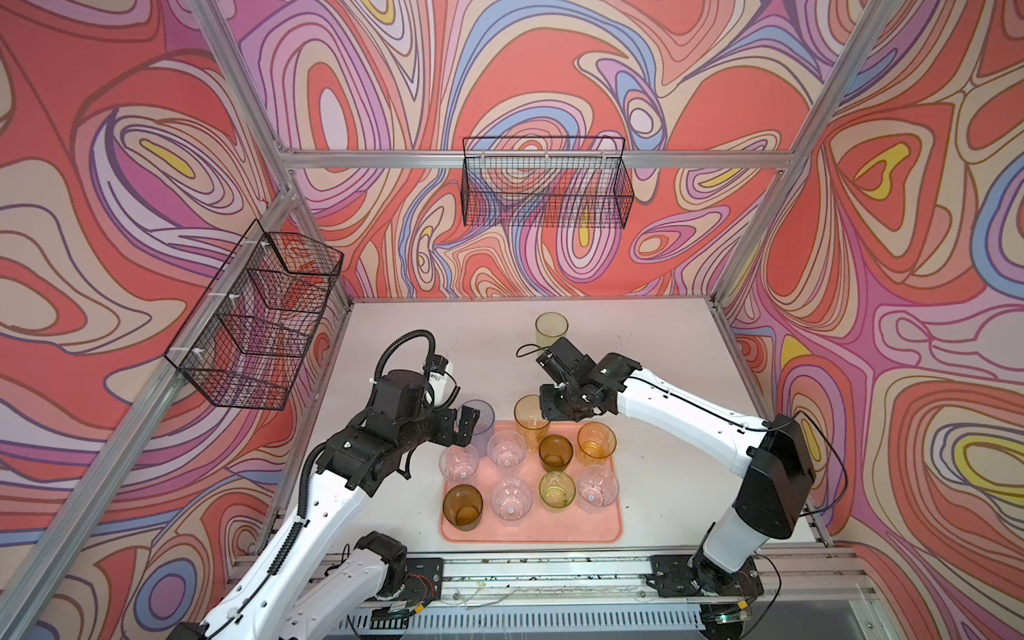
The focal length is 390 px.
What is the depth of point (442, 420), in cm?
64.9
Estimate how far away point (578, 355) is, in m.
0.64
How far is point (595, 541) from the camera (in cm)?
79.1
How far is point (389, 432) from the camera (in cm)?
54.2
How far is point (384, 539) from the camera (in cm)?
68.1
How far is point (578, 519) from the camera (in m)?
0.83
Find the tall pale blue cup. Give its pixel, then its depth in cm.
(480, 441), 84.9 cm
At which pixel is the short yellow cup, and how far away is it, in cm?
(596, 442), 92.1 cm
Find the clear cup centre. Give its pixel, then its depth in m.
(597, 486), 0.854 m
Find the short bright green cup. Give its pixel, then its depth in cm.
(557, 489), 85.1 cm
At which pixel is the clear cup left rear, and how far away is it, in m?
(459, 464), 0.884 m
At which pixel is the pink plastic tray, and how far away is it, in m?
(518, 495), 0.831 m
